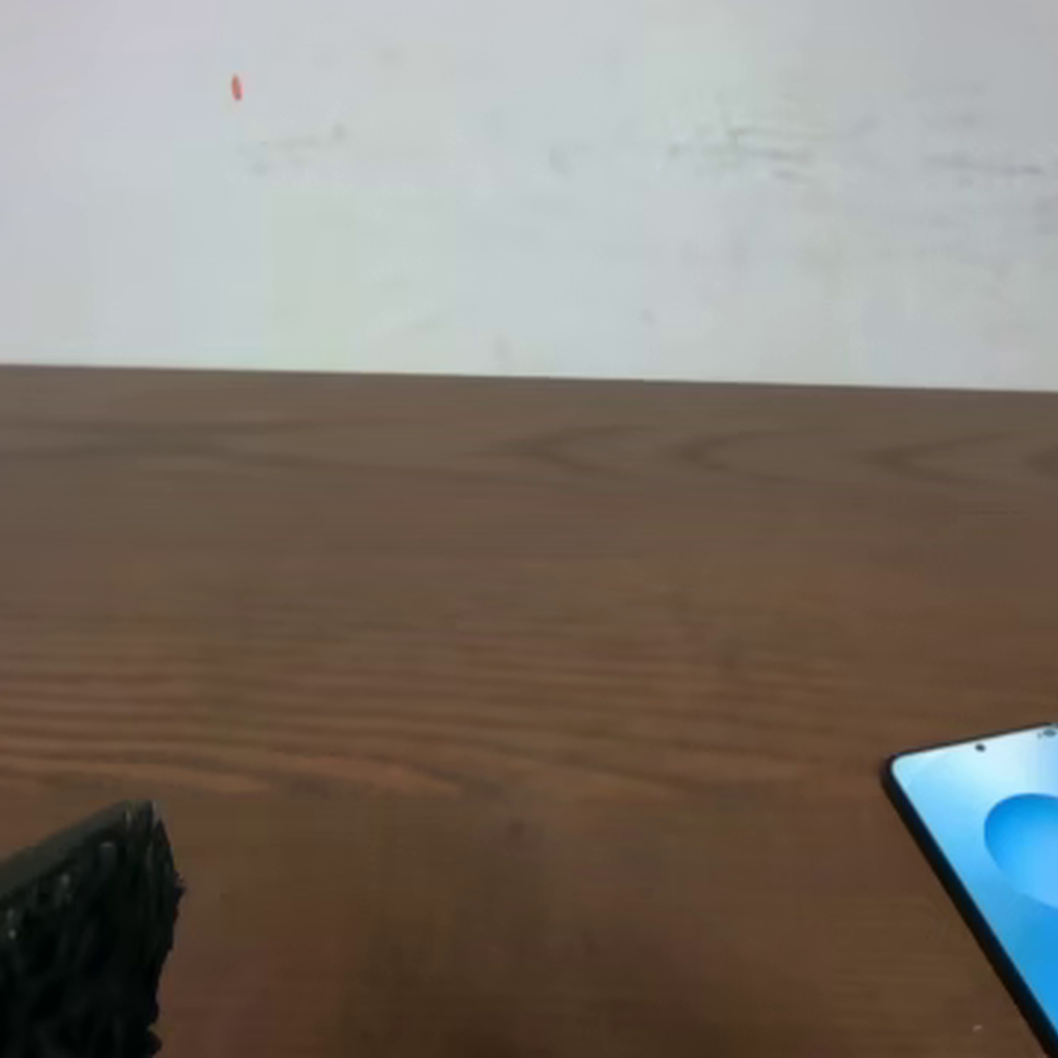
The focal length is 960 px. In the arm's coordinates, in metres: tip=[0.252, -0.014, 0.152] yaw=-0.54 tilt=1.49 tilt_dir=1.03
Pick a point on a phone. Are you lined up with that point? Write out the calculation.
Phone: at (1006, 794)
Going straight down, the gripper lands: below the picture
Offset right in the picture ≈ 0.123 m
Offset up in the picture ≈ 0.159 m
Picture right, in the arm's axes = (cos(yaw), sin(yaw)) = (cos(-0.54), sin(-0.54)) = (0.858, -0.514)
Picture up, in the arm's axes = (-sin(yaw), cos(yaw)) = (0.514, 0.858)
Move = offset right * picture right + offset up * picture up = 0.123 * (0.858, -0.514) + 0.159 * (0.514, 0.858) = (0.187, 0.073) m
New position = tip + move = (0.252, -0.014) + (0.187, 0.073) = (0.439, 0.059) m
Length of the move = sqrt(0.187^2 + 0.073^2) = 0.201 m
Lined up (within 0.02 m)? 0.201 >= 0.02, so no
